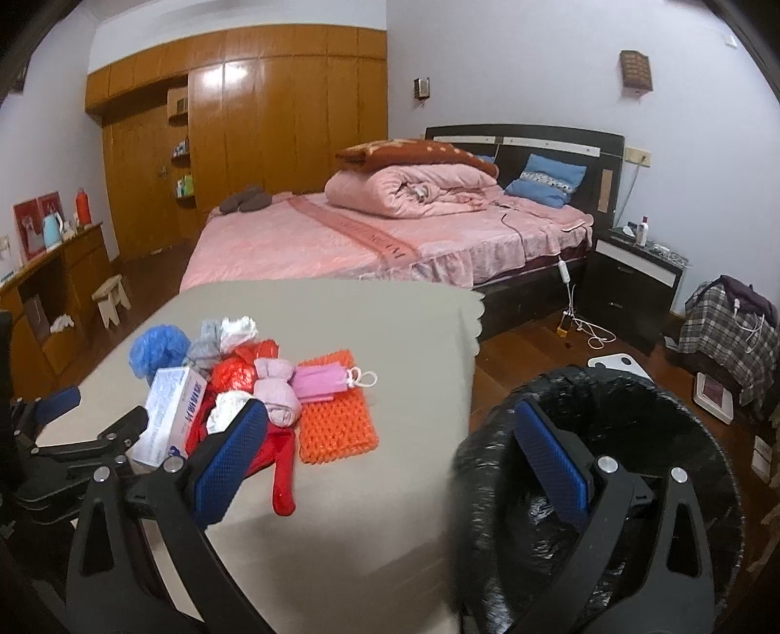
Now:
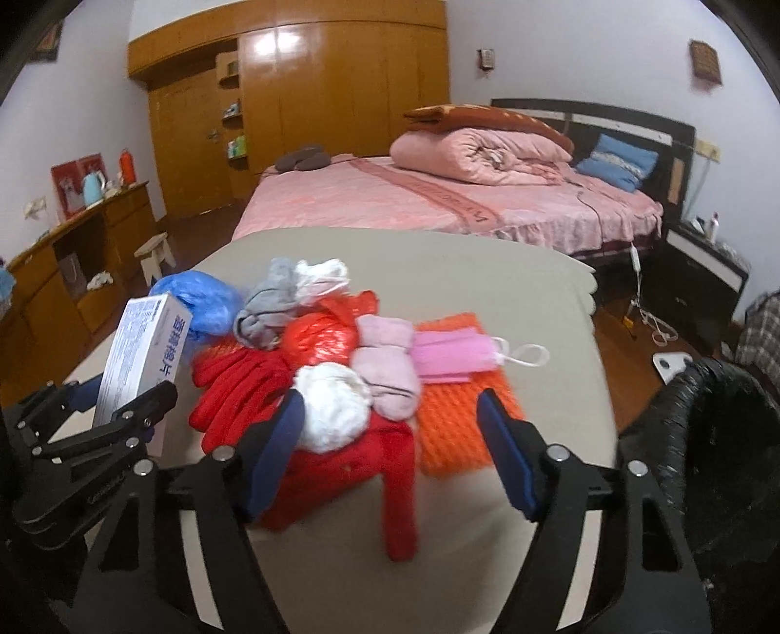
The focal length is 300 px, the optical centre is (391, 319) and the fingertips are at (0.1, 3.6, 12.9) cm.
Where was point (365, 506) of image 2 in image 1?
[264, 482]
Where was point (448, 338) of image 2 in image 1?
[318, 371]
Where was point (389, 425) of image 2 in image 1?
[278, 430]
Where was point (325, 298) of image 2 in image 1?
[239, 347]
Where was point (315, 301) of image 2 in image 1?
[232, 349]
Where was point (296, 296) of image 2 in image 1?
[220, 346]
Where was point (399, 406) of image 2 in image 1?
[282, 417]
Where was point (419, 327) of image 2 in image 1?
[305, 363]
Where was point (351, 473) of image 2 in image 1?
[255, 461]
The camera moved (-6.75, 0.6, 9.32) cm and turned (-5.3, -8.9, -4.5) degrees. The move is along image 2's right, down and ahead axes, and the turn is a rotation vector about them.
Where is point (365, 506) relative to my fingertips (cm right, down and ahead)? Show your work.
Match in image 1: (264, 482)
Lens distortion: too large to triangulate
Depth by eye ≈ 14.1 cm
Right of the camera ≈ -1.4 cm
Down from the camera ≈ 10.2 cm
Offset = (right, down, depth) − fingertips = (-1.4, 10.2, 14.1) − (0.1, 3.6, 12.9) = (-1.5, 6.6, 1.2) cm
Between the fingers? no
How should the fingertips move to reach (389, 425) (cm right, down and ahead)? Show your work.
Match in image 1: (278, 430)
Lens distortion: too large to triangulate
Depth by eye ≈ 17.0 cm
Right of the camera ≈ -0.1 cm
Down from the camera ≈ 6.2 cm
Offset = (right, down, depth) − fingertips = (-0.1, 6.2, 17.0) − (0.1, 3.6, 12.9) = (-0.2, 2.6, 4.1) cm
Between the fingers? no
